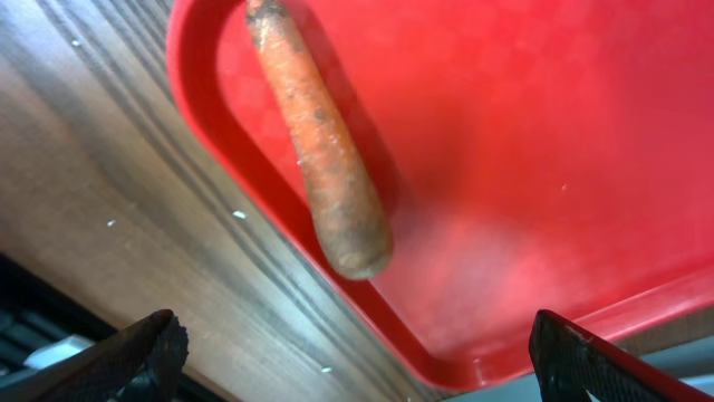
Prompt: Need depth of the point at (258, 296) from the camera.
Response: 22.3 cm

Prompt: What depth does the camera see the point at (557, 49) at?
Response: 15.9 cm

Prompt: How far is the point at (444, 134) from where the picture was taken?
Response: 17.6 cm

Prompt: What is the distance between the camera and the point at (353, 67)?
Response: 15.7 cm

Prompt: Depth reading at the point at (249, 125)?
Response: 16.6 cm

Prompt: For this image, determine the depth of the point at (121, 124).
Response: 16.4 cm

